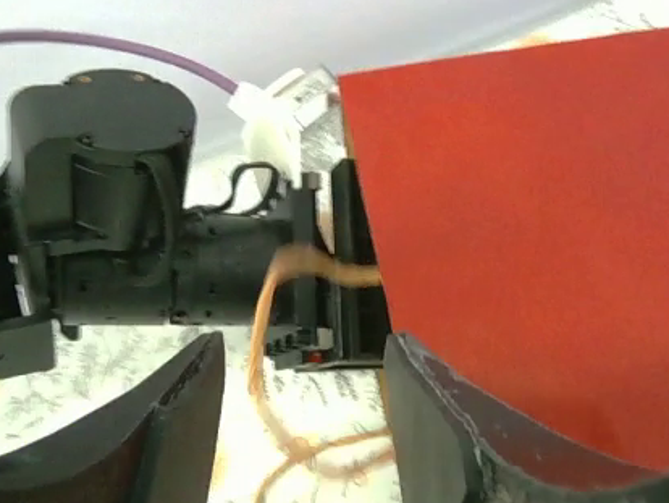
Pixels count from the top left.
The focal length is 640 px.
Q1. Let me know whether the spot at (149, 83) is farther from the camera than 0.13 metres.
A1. Yes.

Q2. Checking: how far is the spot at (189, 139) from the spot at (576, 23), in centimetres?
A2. Around 40.6 centimetres.

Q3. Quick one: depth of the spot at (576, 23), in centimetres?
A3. Around 52.9 centimetres.

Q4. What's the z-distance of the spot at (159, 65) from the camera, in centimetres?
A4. Around 51.4 centimetres.

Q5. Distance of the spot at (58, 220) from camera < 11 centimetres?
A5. No.

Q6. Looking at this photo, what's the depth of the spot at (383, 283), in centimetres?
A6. Around 27.0 centimetres.

